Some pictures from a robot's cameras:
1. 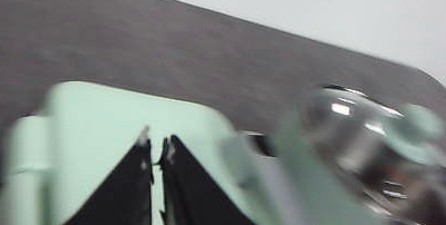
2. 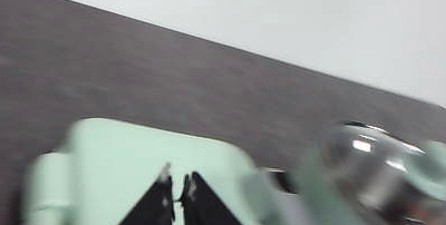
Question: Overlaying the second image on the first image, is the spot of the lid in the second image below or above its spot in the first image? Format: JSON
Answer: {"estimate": "below"}

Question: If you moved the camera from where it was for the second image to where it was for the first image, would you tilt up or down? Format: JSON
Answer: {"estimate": "down"}

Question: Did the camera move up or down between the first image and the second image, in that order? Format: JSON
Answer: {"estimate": "up"}

